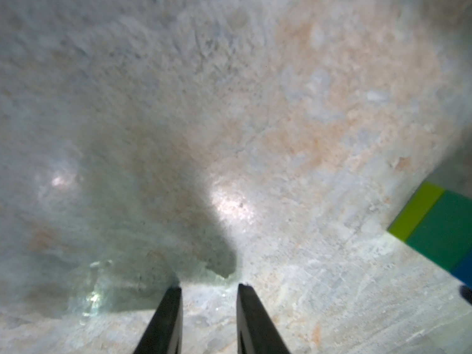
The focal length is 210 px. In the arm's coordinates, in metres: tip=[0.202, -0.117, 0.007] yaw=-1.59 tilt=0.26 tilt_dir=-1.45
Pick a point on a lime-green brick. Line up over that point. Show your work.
Lime-green brick: pixel (428, 192)
Going straight down, the gripper lands at: (206, 288)
Error right in the picture ≈ 0.118 m
Error up in the picture ≈ 0.032 m
Picture right, in the arm's axes = (cos(yaw), sin(yaw)) = (cos(-1.59), sin(-1.59)) = (-0.019, -1.000)
Picture up, in the arm's axes = (-sin(yaw), cos(yaw)) = (1.000, -0.019)
Move = error right * picture right + error up * picture up = 0.118 * (-0.019, -1.000) + 0.032 * (1.000, -0.019) = (0.030, -0.119) m
Target = tip + move = (0.202, -0.117) + (0.030, -0.119) = (0.232, -0.236) m
Distance to move = sqrt(0.030^2 + (-0.119)^2) = 0.123 m
Lined up before moving (within 0.02 m)? 0.123 >= 0.02, so no
